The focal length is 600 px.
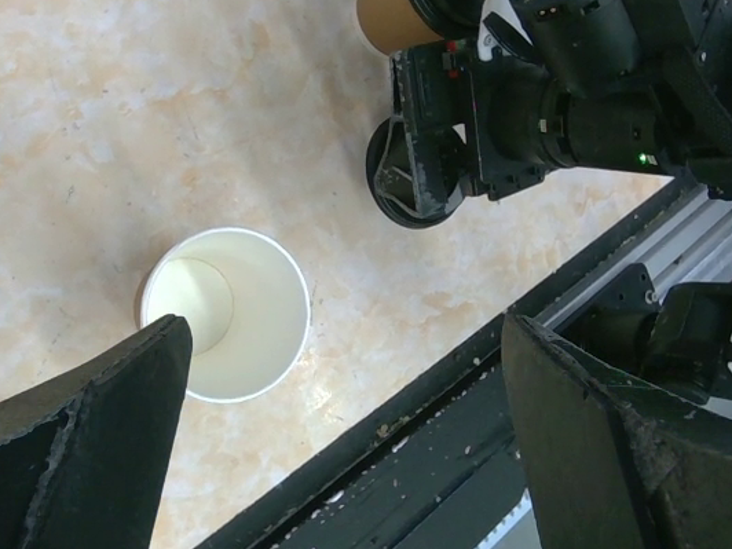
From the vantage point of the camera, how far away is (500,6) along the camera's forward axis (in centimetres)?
32.4

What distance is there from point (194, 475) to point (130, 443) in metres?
0.293

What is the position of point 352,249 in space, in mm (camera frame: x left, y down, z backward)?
(10, -19, -439)

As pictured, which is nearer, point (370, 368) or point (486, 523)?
point (370, 368)

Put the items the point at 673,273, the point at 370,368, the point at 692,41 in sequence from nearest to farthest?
the point at 692,41, the point at 370,368, the point at 673,273

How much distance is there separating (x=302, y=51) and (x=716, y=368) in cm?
36.7

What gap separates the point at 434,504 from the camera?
472mm

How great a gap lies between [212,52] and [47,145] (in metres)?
0.121

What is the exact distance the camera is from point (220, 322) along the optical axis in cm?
38.0

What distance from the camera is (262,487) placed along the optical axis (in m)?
0.401

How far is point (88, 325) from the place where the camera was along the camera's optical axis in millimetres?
345

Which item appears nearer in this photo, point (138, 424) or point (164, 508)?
point (138, 424)

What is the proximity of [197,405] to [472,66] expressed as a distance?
0.870 ft

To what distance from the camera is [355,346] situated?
1.443 feet

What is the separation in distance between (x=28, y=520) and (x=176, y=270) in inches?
12.09

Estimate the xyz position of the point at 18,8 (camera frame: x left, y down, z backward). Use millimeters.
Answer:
(199, -152, -325)

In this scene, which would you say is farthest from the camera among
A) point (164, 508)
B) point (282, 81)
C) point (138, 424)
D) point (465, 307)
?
point (465, 307)

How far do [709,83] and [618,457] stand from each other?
0.681ft

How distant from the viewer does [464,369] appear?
49.7 centimetres

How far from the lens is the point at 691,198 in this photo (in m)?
0.666

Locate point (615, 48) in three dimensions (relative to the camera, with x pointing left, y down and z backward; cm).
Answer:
(-10.2, -9.3, -24.3)

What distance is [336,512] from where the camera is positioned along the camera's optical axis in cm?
42.9

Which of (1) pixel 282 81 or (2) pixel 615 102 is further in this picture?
(1) pixel 282 81
